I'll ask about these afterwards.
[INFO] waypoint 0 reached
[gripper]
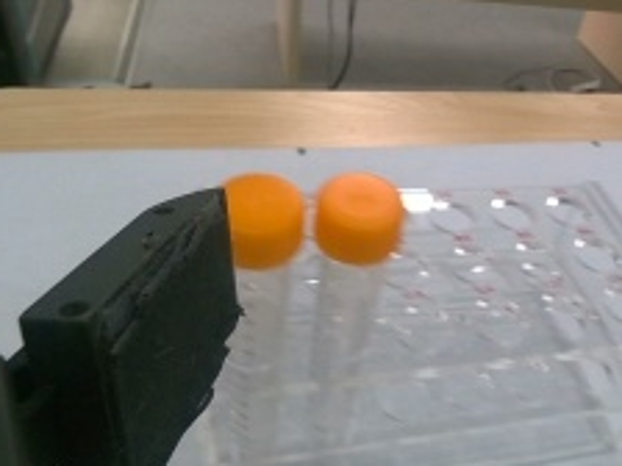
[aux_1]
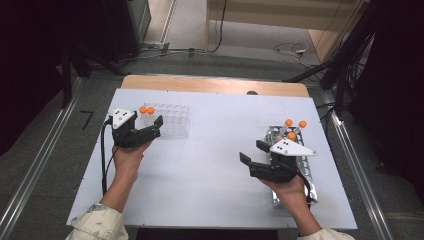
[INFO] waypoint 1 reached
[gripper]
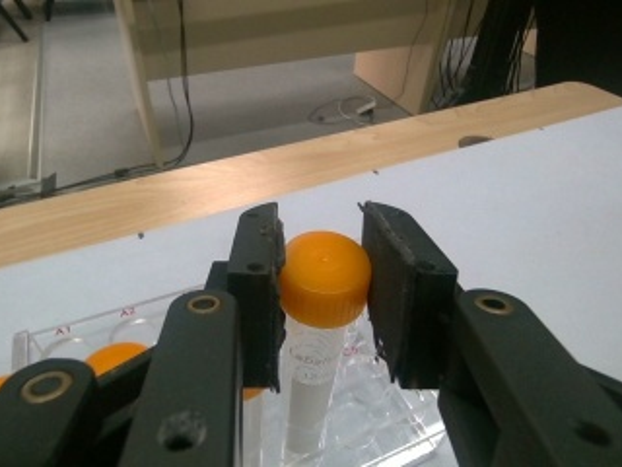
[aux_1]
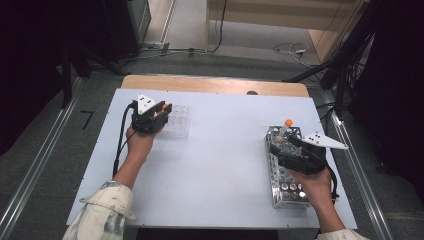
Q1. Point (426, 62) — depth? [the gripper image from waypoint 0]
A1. Roughly 1935 mm from the viewpoint.

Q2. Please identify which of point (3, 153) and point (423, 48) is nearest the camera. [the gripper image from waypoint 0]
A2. That would be point (3, 153).

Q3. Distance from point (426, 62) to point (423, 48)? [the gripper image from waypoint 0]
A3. Roughly 99 mm.

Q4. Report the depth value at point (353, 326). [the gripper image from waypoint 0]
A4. 170 mm or so.

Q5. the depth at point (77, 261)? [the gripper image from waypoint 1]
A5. Point (77, 261) sits about 271 mm away.

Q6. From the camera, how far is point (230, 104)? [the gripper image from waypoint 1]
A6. That's 1972 mm.

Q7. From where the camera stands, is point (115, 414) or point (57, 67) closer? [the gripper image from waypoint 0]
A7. The nearer one is point (115, 414).

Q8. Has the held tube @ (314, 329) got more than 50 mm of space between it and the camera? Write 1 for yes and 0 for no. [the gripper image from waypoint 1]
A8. 1

